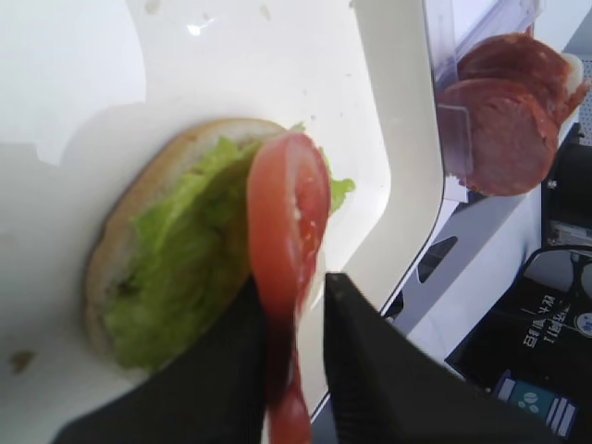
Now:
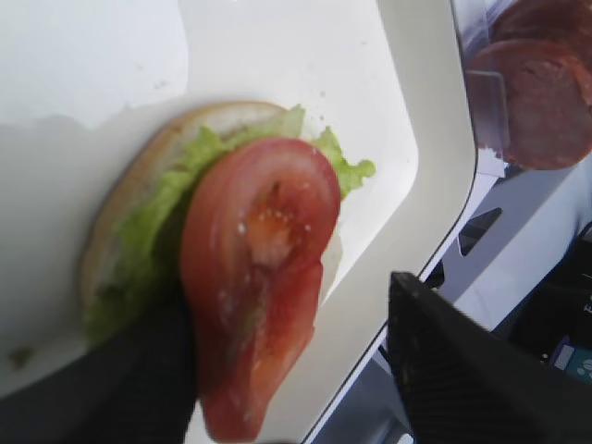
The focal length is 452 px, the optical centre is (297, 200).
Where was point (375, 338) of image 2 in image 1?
hidden
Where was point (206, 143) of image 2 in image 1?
[223, 151]
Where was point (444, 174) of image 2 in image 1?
[414, 198]
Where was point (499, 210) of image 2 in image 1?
[454, 238]
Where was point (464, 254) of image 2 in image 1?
[422, 281]
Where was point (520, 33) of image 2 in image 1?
[482, 73]
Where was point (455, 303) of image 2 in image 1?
[413, 330]
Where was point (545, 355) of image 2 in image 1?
[488, 389]
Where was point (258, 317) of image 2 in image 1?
moved
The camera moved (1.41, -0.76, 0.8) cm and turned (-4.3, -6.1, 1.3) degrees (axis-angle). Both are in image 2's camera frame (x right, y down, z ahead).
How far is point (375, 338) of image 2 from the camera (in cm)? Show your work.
Same point in image 1: hidden, so can't triangulate
Depth by eye ≈ 18.7 cm
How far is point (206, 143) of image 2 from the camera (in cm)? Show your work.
Same point in image 1: (223, 151)
Lens distortion: small
Without the rotation = (223, 151) rotated by (4.3, 6.1, -1.3) degrees = (270, 118)
Shift in x = 270 − 206 = 64 px
Pixels from centre = 270 − 297 = -27 px
Depth = (focal length × move right − pixels from centre × move ahead) ÷ shift = (452 × 1.41 − (-27) × 0.8) ÷ 64 = (637.32 − (-21.6)) ÷ 64 = 658.92 ÷ 64 = 10.3 cm
